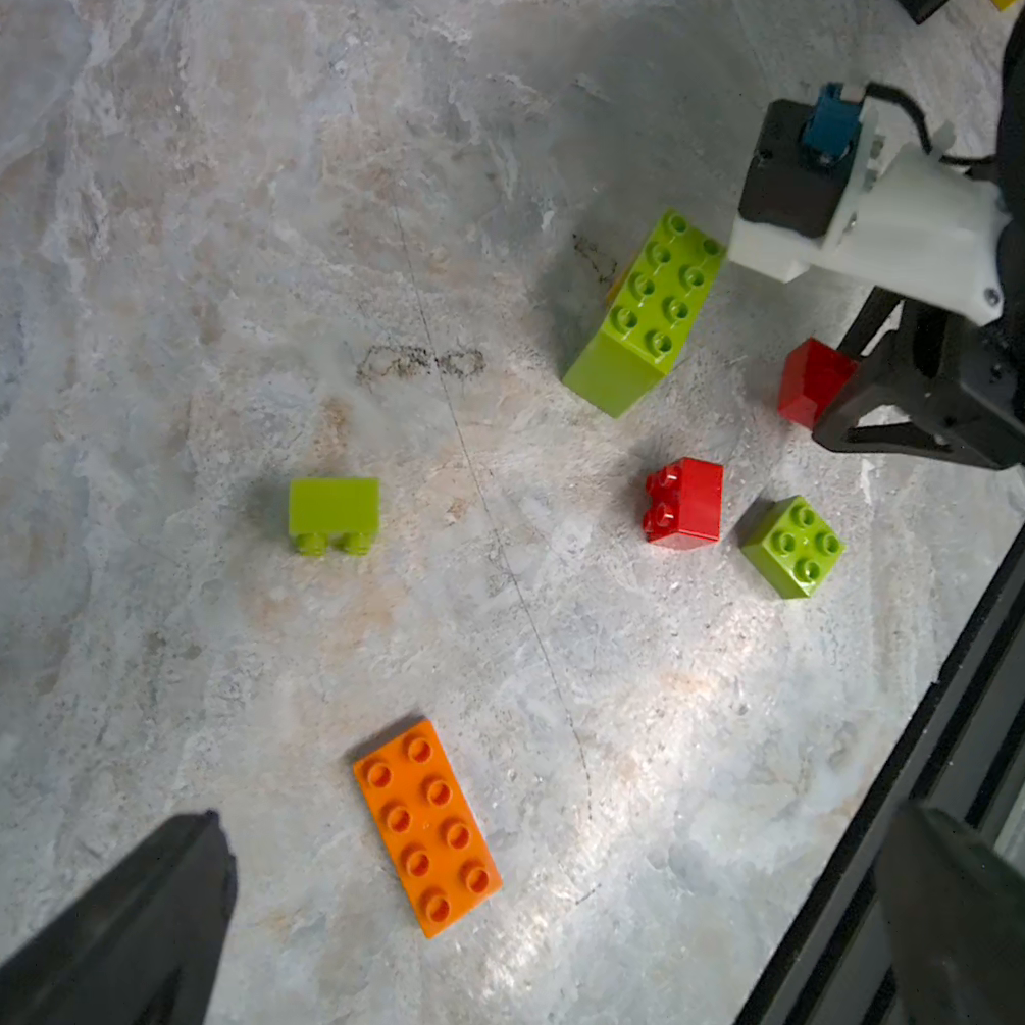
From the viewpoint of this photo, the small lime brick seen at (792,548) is 12.2 inches away.
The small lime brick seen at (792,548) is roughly 1.5 inches across.
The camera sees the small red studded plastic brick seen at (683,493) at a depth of 11.4 inches.
